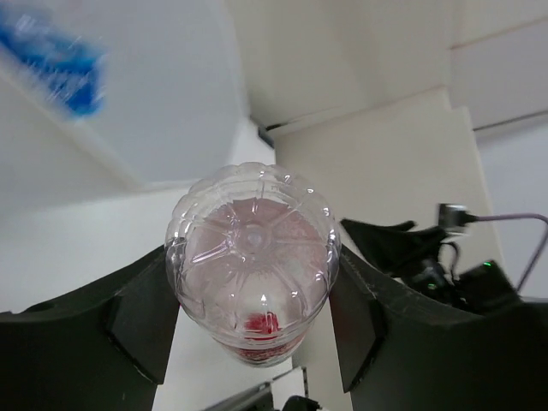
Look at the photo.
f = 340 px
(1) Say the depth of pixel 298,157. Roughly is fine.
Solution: about 111 cm
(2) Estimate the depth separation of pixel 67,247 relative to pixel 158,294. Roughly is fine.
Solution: about 31 cm
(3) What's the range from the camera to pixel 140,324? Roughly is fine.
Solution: about 10 cm
